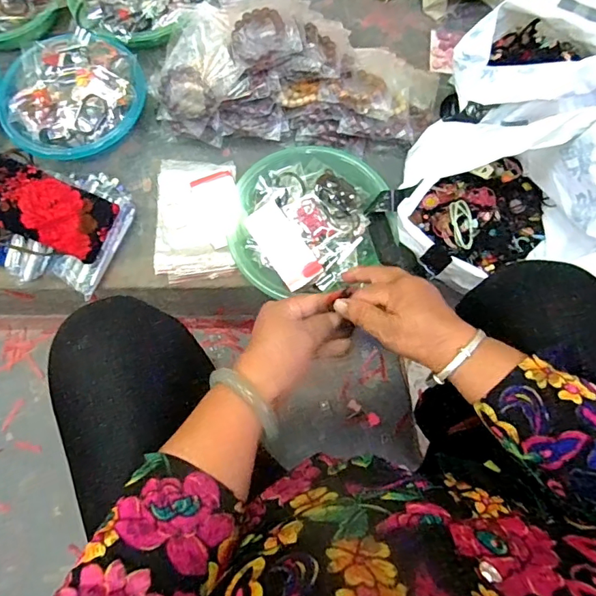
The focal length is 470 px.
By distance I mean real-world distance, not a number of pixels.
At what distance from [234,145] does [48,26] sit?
38.6 cm

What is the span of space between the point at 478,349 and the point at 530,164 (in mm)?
443

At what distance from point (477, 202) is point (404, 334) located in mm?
397

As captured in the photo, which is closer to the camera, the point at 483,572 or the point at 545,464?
the point at 483,572

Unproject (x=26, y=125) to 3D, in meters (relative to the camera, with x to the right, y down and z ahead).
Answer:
(-0.408, -0.260, 0.646)

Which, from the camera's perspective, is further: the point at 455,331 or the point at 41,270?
the point at 41,270

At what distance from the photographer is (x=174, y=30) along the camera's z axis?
2.340 feet

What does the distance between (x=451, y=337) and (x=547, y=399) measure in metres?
0.076

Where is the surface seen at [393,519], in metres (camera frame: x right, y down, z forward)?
(0.060, 0.141, 0.322)

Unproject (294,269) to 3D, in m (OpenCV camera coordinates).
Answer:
(-0.006, -0.041, 0.639)

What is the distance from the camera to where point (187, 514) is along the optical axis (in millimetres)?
336

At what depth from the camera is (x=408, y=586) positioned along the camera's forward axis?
245 millimetres

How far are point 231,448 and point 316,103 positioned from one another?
542 millimetres

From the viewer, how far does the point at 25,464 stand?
803 mm

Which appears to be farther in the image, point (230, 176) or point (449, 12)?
point (449, 12)

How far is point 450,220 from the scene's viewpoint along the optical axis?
27.32 inches

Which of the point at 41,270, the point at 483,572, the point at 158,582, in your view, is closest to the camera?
the point at 483,572

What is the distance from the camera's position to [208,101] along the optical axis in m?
0.684

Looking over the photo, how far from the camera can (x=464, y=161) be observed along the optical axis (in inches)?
24.96

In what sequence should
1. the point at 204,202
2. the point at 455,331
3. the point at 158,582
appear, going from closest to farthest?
the point at 158,582 → the point at 455,331 → the point at 204,202

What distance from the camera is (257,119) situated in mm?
712

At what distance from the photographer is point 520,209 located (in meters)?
0.704

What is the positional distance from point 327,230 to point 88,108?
1.332 ft
